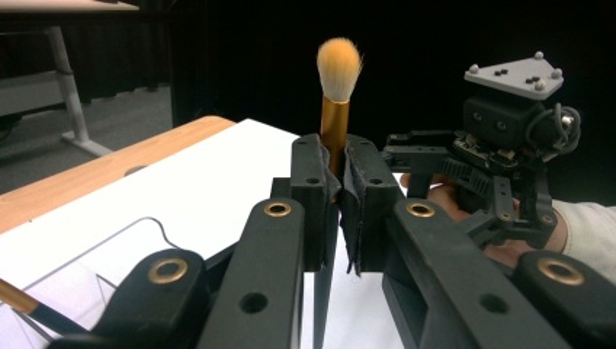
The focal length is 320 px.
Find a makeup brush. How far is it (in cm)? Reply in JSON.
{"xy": [339, 60], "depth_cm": 9.7}
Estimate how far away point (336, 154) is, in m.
0.116
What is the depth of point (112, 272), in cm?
21.5
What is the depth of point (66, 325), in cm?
17.5
